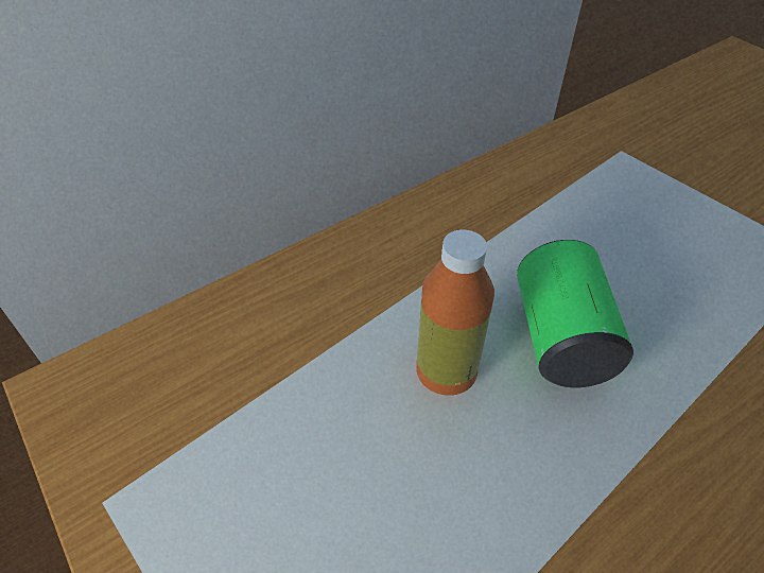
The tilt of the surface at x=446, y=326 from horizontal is 90 deg.
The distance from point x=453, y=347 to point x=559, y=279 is 4.5 inches.
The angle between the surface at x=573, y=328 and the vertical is 65 deg.
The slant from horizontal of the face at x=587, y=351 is 90 deg.
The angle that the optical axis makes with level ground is 48 deg.
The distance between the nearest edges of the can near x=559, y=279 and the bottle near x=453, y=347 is 1.7 inches.
